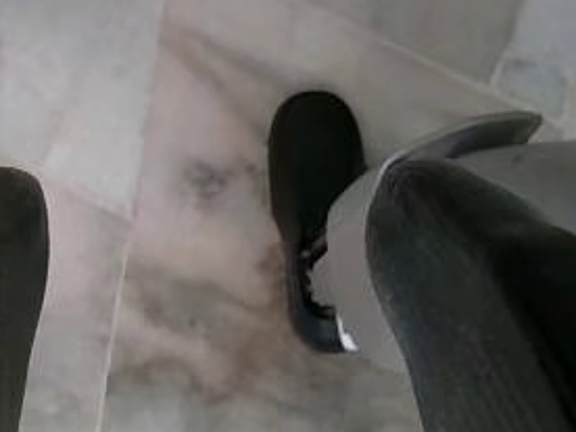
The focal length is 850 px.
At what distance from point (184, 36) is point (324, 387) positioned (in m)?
0.30

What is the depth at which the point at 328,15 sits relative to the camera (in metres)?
0.68

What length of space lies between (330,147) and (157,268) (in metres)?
0.17

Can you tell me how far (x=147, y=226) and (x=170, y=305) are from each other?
2.65 inches

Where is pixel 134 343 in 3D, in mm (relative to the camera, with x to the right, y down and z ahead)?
(-126, 104, 696)

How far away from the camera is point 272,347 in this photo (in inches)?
27.79

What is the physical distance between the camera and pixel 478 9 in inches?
26.94

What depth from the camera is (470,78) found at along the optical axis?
2.264ft

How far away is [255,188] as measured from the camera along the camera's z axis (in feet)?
2.26

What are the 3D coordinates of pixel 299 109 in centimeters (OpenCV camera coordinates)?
(0.8, -8.3, 67.0)

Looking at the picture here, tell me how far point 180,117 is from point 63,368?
0.23 m

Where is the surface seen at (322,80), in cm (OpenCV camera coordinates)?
(2.7, -10.8, 68.1)

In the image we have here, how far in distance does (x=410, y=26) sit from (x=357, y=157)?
0.11m

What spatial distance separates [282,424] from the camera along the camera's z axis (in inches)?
28.15

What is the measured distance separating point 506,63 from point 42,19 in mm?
368

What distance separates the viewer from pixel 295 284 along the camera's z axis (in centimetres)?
67.5

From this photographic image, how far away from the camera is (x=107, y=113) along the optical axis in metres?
0.67

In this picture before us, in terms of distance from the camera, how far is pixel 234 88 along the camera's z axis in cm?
67.6
